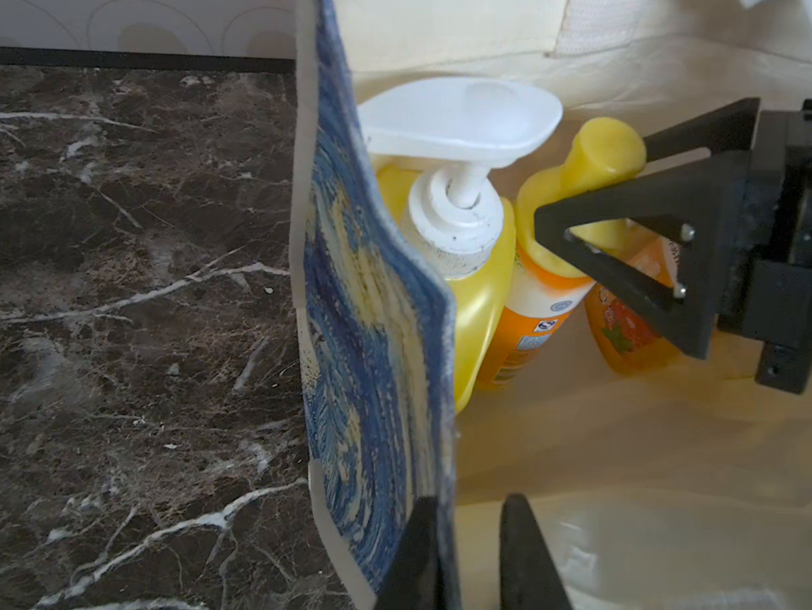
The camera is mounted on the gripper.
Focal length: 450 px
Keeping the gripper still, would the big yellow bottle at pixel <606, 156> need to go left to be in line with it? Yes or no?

Yes.

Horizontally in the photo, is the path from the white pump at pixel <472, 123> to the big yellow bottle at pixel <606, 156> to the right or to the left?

right

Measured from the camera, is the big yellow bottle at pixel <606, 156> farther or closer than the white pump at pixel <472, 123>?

farther

